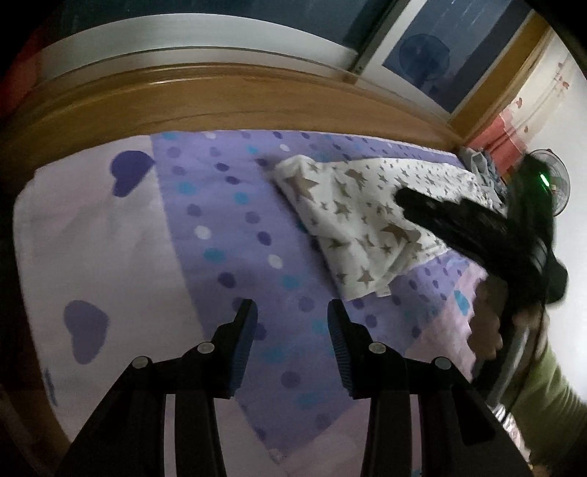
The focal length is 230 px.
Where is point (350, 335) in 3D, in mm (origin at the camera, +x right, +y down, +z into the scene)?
(22, 34, 81)

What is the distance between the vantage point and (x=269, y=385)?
0.399ft

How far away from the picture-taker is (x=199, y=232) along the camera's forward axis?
0.490ft

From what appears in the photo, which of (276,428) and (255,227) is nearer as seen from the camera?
(276,428)

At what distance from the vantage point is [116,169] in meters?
0.129

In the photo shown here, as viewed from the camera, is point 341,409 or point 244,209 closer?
point 341,409

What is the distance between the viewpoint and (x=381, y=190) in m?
0.272

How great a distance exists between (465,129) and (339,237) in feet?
3.398

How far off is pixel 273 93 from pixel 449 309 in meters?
0.323

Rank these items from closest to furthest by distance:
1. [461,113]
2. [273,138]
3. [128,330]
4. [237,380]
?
1. [237,380]
2. [128,330]
3. [273,138]
4. [461,113]

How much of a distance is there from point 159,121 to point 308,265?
0.186 m

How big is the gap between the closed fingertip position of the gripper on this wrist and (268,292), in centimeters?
2.8

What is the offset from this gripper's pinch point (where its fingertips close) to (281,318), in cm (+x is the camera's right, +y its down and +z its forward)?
(-0.8, 1.3, 1.6)

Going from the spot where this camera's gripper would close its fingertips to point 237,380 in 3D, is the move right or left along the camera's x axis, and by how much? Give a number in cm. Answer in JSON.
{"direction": "left", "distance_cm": 2.0}

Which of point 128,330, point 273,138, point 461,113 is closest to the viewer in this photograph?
point 128,330

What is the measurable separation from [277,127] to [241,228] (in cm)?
15.5

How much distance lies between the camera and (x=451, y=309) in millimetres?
224

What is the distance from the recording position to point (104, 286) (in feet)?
0.341

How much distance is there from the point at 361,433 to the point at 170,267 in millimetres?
183

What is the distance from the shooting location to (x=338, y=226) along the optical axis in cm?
19.8

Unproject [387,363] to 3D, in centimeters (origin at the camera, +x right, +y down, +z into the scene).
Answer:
(3.2, 3.9, 6.4)

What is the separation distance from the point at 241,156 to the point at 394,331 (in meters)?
0.218

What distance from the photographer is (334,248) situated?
0.186m

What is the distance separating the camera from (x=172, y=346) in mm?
110

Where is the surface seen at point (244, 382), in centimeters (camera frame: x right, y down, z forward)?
(-2.9, 8.2, 11.7)

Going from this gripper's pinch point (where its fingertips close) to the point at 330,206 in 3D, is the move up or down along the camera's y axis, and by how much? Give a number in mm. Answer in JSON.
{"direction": "up", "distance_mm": 74}

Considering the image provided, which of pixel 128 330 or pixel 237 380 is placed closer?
pixel 237 380
